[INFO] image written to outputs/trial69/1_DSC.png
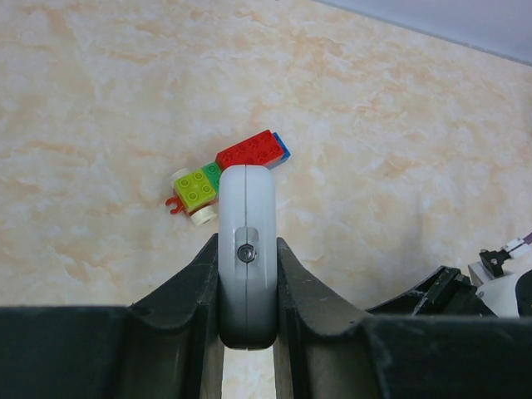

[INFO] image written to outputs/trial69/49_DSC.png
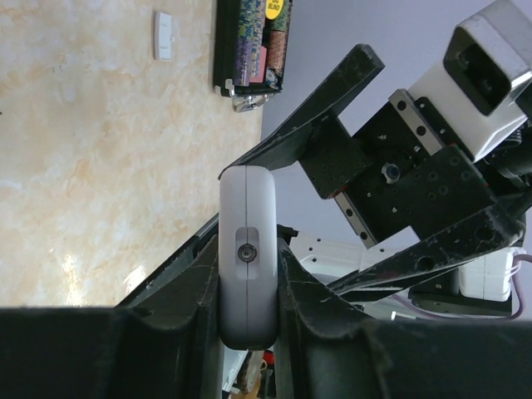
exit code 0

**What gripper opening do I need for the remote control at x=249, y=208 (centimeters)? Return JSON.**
{"estimate_cm": 1.6}

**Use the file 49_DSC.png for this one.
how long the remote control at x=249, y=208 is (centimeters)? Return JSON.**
{"estimate_cm": 5.1}

